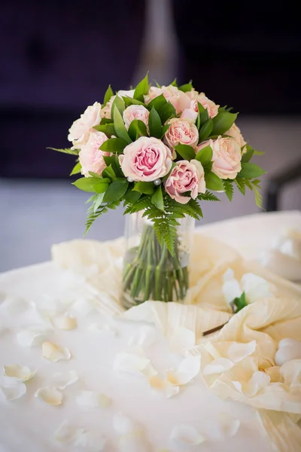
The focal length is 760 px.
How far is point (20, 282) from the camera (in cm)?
114.7
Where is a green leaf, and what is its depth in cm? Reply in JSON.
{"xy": [92, 184], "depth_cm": 96.0}
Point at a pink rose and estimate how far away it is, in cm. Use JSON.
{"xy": [146, 160], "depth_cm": 92.4}
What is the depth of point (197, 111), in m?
0.973
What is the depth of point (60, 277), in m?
1.165
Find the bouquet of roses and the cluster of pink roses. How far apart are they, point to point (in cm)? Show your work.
Bouquet of roses: at (159, 161), depth ~ 92.0 cm
Cluster of pink roses: at (158, 150), depth ~ 92.4 cm
Gap across the image ~ 1.4 cm
Depth gap = 92.4 - 92.0 = 0.4 cm
Distance = sqrt(gap across the image**2 + depth gap**2) = sqrt(1.4**2 + 0.4**2) = 1.5 cm
